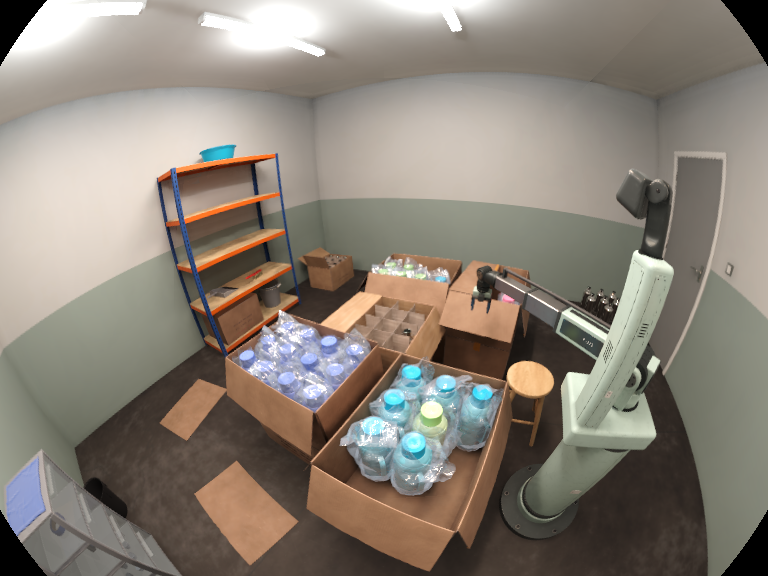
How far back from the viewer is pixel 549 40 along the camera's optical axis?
1.158 meters

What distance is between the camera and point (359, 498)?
60.7cm

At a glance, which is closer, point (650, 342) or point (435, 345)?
point (435, 345)

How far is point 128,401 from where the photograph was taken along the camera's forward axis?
1534 mm

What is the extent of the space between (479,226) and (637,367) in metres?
2.738

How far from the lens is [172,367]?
6.685 ft

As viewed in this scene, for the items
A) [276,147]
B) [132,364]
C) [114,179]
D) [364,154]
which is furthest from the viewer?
[364,154]

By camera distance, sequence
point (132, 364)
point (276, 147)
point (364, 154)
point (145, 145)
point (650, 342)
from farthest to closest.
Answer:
point (364, 154) → point (276, 147) → point (650, 342) → point (132, 364) → point (145, 145)

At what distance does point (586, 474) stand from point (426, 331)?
1145mm

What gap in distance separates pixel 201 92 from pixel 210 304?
2184 mm

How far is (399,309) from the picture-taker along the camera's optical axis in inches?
74.13

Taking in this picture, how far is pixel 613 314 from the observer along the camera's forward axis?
2256 millimetres

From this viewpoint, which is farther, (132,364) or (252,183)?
(252,183)

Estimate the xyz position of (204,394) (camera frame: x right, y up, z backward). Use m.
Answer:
(-1.527, -0.906, -1.792)

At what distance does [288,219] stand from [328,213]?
741 mm

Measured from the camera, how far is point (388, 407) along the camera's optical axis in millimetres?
949

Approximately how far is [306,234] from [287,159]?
44.39 inches

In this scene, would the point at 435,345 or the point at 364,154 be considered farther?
the point at 364,154

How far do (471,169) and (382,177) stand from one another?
1.161 metres

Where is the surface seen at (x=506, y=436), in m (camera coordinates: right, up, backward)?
(0.503, -0.610, -0.901)

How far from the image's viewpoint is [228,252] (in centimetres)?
215.3

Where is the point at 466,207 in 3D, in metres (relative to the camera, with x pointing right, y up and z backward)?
(0.992, 0.968, -3.012)

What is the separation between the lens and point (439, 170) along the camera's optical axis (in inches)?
116.38
